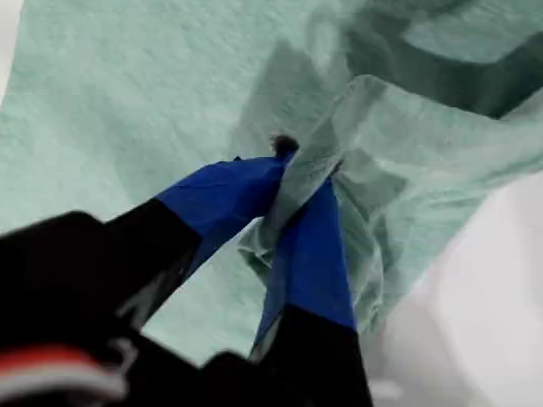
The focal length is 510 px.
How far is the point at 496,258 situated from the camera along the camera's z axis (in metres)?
0.208

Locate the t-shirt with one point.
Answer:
(119,81)

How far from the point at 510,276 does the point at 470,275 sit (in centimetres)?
1.6

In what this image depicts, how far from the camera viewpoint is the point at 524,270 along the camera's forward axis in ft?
0.671

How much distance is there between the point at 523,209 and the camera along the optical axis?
0.200 metres

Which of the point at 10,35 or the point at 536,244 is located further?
the point at 10,35

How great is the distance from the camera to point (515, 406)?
0.217 meters

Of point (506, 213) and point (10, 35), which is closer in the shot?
point (506, 213)

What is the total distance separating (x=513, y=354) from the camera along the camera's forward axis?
0.699 feet

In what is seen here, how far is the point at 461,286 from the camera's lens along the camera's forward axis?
216 mm

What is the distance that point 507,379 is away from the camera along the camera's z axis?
0.710ft

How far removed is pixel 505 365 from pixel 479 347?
0.012 m

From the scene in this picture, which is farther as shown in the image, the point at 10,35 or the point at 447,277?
the point at 10,35

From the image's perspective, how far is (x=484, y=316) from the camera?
0.215 m

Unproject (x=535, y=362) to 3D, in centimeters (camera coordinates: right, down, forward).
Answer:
(11.0, 6.6, 21.0)

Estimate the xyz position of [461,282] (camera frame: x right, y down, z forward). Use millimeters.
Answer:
(82, 34, 216)

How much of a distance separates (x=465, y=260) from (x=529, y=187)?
0.130 ft
